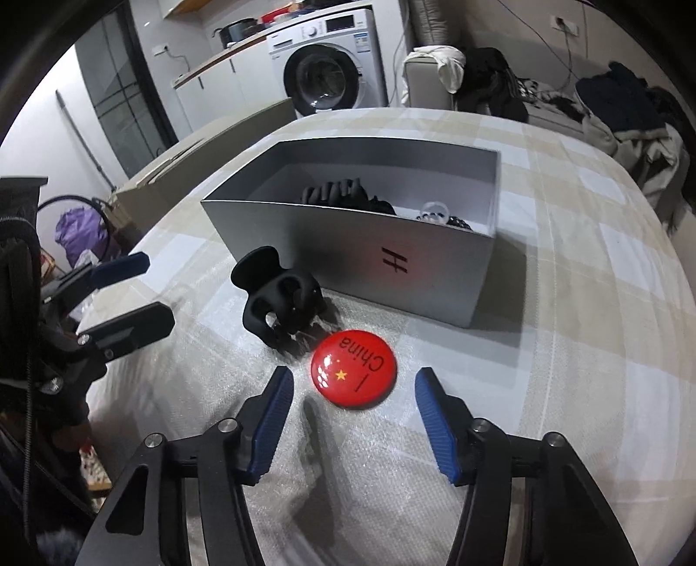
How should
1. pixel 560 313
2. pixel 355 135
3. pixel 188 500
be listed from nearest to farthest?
pixel 188 500, pixel 560 313, pixel 355 135

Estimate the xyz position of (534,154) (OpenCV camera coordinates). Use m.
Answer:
(0.240, -0.198, 0.260)

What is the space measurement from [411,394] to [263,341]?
0.08 meters

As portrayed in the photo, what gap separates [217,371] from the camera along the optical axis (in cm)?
14.8

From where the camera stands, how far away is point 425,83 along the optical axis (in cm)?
75.6

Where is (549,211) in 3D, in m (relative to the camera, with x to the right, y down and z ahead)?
(0.177, -0.083, 0.188)

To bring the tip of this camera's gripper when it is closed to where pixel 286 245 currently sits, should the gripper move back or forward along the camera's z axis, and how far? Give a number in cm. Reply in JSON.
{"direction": "forward", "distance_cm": 2.4}

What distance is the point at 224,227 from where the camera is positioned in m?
0.17

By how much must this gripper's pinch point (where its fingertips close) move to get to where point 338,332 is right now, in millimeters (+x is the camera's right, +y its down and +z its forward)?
(-11, -20, 17)

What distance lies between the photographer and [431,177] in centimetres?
17.5

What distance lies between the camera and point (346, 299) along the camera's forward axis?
0.17 meters

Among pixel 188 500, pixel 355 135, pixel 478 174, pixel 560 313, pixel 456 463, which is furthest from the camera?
pixel 355 135

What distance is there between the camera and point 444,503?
8.9cm

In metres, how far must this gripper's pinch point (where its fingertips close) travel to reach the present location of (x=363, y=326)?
0.03

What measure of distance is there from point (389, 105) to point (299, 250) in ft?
4.54

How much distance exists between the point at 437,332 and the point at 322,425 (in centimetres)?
7.8

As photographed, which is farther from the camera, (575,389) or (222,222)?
(222,222)

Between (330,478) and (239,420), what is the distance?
0.06 metres

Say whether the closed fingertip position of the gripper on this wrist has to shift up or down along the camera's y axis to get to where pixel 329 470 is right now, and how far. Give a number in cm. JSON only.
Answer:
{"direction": "down", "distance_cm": 4.2}

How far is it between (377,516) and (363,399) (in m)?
0.06

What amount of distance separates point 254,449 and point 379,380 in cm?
7.1

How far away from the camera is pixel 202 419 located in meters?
0.13

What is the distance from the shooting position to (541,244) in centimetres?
16.7

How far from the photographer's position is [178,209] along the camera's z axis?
321 mm

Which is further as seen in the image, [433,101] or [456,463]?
[433,101]

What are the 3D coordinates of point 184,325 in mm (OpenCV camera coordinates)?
(-133, 18, 177)

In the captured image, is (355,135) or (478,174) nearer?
(478,174)
